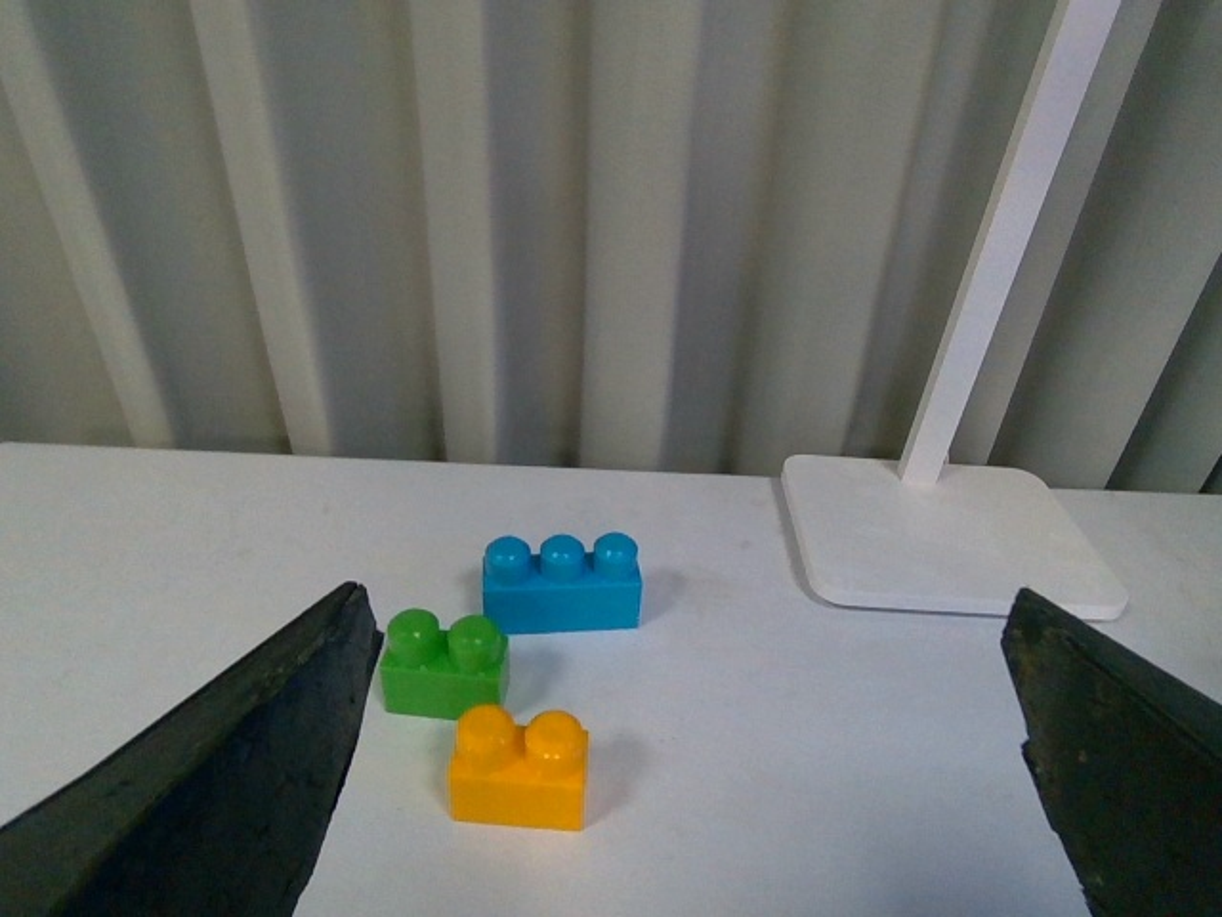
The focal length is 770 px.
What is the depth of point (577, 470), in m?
0.660
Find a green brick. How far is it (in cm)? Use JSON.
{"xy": [440, 673], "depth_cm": 39.6}
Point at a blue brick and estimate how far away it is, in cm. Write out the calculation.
Pixel: (562, 587)
Edge pixels: (483, 586), (639, 581)
Size in the image = √((639 - 483)² + (586 - 581)²) = 156 px
Actual size ≈ 9.4 cm
Distance from the camera = focal length × actual size / size in the image = 770 × 9.4 / 156 = 46.4 cm
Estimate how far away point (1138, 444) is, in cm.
69.3
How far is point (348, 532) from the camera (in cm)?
56.5
